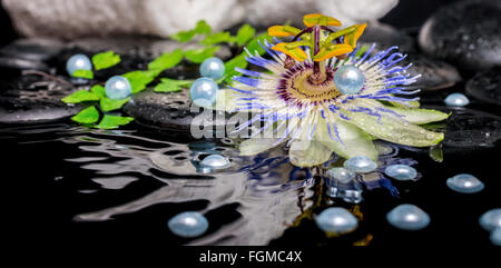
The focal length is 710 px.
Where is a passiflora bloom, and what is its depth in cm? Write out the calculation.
Location: (328, 95)
Edges: (233, 83), (447, 115)
Span in the image = √((447 - 233)² + (115 - 83)²) = 216 px
Physical span ≈ 8.0 cm
Depth = focal length · physical span / span in the image = 710 · 8.0 / 216 = 26.3 cm
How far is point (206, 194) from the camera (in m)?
0.232
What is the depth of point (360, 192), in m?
0.231
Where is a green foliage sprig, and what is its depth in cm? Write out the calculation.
Location: (156, 69)
Edges: (71, 118), (265, 33)
Span in the image = √((265 - 71)² + (118 - 33)²) = 212 px
Physical span ≈ 9.7 cm
Depth = focal length · physical span / span in the image = 710 · 9.7 / 212 = 32.5 cm
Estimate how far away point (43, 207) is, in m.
0.227
